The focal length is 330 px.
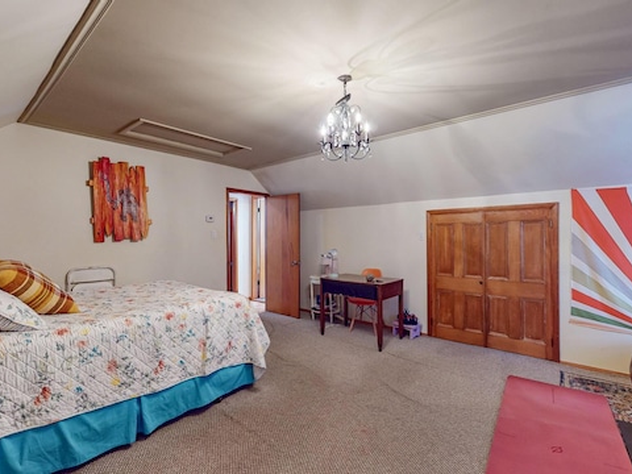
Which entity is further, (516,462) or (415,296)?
(415,296)

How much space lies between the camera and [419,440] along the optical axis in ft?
7.15

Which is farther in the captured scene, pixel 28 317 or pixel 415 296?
pixel 415 296

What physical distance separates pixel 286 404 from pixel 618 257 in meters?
3.49

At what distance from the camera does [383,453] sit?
2.06 m

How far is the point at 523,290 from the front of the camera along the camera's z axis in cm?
373

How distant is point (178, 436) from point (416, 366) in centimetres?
229

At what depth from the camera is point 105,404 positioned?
207 cm

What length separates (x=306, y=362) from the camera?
3.51 m

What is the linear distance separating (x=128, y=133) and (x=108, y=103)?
0.81 meters

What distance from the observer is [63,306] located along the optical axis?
233cm

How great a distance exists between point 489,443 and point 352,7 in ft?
8.94

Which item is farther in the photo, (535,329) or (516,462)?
(535,329)

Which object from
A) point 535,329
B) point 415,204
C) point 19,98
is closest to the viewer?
point 19,98

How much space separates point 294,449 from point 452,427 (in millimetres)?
1132

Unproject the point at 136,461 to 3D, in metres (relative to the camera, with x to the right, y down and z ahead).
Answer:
(-1.08, 1.36, 2.02)

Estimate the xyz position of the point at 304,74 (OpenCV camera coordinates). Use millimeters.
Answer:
(-72, -1143, 2318)

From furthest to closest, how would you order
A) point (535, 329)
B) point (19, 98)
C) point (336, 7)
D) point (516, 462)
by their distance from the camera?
1. point (535, 329)
2. point (19, 98)
3. point (516, 462)
4. point (336, 7)

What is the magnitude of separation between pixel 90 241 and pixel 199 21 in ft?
9.68

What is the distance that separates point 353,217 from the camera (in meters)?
5.28

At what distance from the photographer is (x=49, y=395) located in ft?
6.18

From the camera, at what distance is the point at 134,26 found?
1798 millimetres

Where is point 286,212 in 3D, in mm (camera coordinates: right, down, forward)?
(-476, -402, 5482)
